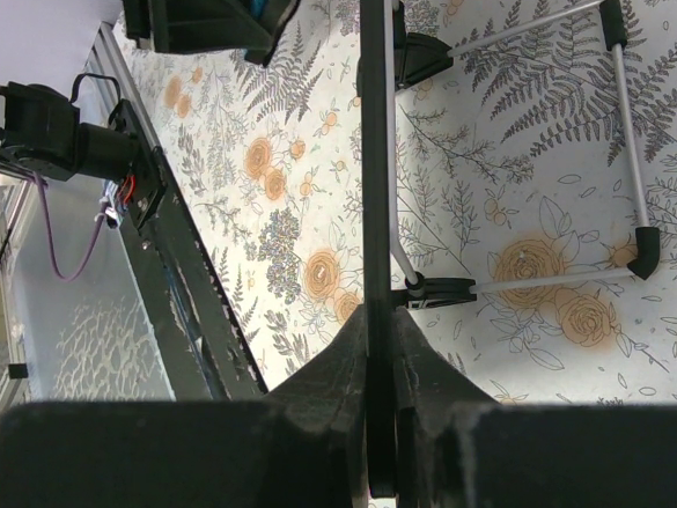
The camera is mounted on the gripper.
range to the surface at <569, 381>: 25.5cm
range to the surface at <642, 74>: 24.5cm
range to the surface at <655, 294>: 23.0cm
